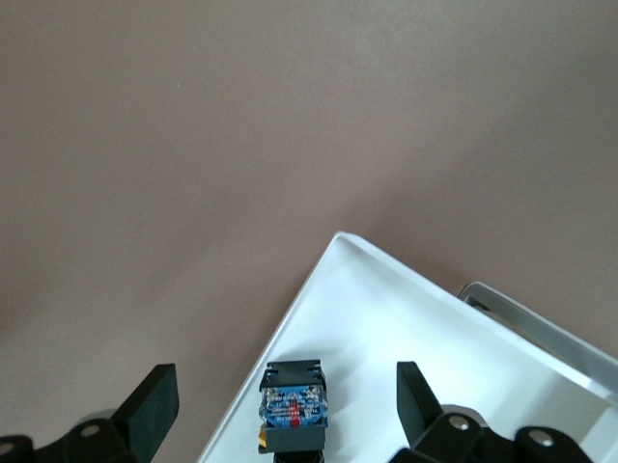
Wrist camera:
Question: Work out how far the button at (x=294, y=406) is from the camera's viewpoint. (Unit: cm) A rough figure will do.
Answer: That's 20 centimetres.

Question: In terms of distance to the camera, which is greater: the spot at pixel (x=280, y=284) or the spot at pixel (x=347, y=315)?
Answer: It's the spot at pixel (x=280, y=284).

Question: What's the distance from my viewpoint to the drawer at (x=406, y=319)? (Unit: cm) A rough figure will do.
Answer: Roughly 22 centimetres.

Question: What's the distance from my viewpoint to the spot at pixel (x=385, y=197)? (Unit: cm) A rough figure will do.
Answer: About 29 centimetres from the camera.

